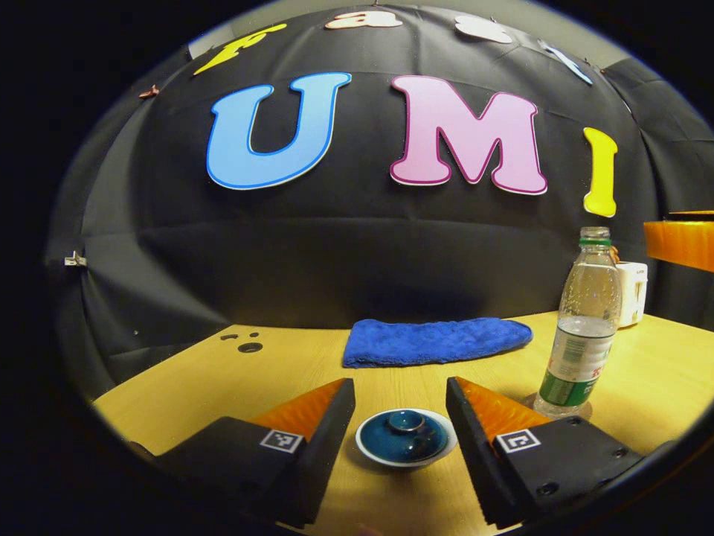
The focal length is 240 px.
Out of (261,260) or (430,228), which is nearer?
(430,228)

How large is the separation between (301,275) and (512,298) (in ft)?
1.57

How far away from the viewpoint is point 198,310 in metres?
0.53

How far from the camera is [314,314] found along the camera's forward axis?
0.51m

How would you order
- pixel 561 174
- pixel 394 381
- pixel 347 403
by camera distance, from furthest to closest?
1. pixel 561 174
2. pixel 394 381
3. pixel 347 403

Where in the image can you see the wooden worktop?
(662,380)

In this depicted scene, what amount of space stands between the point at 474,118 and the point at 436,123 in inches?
3.57

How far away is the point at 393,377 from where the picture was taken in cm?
30.8

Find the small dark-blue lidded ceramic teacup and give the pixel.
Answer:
(405, 438)

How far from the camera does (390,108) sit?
14.44 inches

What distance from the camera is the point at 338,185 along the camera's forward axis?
41.3cm

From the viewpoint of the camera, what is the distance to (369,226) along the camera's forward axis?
43.2cm

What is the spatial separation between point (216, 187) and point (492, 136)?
0.59m

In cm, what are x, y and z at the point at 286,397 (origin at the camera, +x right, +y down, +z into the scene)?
(-10.1, 19.1, 26.1)

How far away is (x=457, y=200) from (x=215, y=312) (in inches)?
25.65

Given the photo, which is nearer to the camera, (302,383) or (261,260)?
(302,383)

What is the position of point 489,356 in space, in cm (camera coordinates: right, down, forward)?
(21.8, 17.2, 32.7)

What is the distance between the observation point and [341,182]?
0.41 meters

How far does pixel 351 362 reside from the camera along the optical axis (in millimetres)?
349
